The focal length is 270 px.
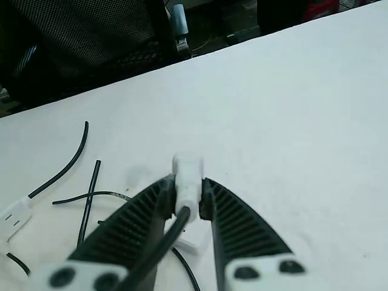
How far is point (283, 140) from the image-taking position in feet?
0.947

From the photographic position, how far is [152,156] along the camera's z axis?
1.025 ft

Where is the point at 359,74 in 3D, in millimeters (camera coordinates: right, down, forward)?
(188, -84, 325)

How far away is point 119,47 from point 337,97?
1.778ft

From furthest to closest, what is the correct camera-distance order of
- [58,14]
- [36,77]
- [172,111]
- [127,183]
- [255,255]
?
1. [36,77]
2. [58,14]
3. [172,111]
4. [127,183]
5. [255,255]

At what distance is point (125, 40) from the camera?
26.20 inches

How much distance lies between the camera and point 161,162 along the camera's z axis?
30.4cm

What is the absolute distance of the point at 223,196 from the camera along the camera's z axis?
0.114m

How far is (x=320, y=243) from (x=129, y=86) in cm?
31.8

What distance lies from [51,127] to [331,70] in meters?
0.376

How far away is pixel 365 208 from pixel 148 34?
0.608 meters

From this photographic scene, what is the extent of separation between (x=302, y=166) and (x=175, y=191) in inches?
7.07

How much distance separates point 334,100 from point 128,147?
9.61 inches

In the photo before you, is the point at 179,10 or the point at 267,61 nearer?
the point at 267,61

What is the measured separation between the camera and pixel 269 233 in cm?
9.1

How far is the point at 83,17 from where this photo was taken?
0.603 metres

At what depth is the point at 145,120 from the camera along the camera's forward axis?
35.1 centimetres

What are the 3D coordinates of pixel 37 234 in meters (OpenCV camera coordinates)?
(-0.165, 0.091, 0.279)

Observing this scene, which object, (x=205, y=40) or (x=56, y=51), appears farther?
(x=205, y=40)

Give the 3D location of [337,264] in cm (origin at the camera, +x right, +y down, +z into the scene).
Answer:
(10.4, 9.1, 20.9)

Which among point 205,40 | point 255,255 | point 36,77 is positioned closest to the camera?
point 255,255

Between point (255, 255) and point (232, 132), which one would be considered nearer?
point (255, 255)

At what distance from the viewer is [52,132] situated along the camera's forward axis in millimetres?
374
